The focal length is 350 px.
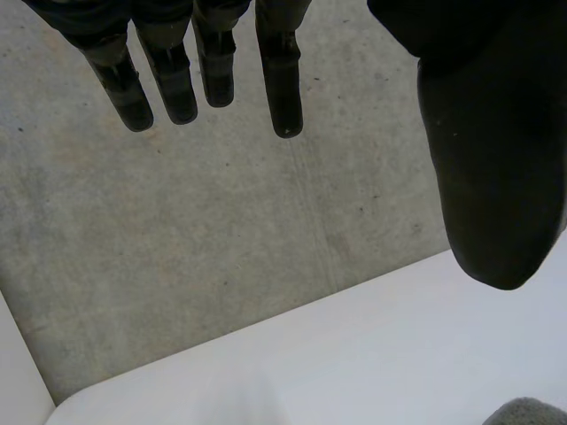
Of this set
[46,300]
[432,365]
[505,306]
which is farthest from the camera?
[46,300]

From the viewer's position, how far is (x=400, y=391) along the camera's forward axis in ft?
1.361

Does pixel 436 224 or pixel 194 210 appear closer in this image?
pixel 194 210

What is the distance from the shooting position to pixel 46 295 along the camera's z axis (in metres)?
0.612

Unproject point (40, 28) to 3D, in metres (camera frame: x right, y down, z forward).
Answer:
(-0.396, -0.303, 0.559)

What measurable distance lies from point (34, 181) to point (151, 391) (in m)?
0.405

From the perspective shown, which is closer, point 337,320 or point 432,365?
point 432,365

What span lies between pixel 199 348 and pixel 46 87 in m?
0.531

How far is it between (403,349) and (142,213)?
1.600 feet

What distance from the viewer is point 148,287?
2.124 ft

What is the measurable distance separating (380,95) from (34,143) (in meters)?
0.637

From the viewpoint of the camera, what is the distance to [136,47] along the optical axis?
58.9 cm

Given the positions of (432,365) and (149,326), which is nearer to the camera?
(432,365)

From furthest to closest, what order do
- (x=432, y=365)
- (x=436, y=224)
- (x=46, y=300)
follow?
(x=436, y=224)
(x=46, y=300)
(x=432, y=365)

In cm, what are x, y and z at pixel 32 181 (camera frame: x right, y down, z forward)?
(-42.8, -5.7, 58.5)

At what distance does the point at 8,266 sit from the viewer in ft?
1.945

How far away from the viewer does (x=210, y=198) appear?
0.651 meters

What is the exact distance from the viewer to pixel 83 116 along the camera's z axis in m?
0.588

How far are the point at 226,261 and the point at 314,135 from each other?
0.300m

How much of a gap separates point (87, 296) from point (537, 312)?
2.384 feet

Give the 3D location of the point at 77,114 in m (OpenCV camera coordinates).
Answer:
(-0.352, -0.172, 0.586)

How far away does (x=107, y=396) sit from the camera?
59.3 centimetres

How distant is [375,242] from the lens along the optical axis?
0.736 meters
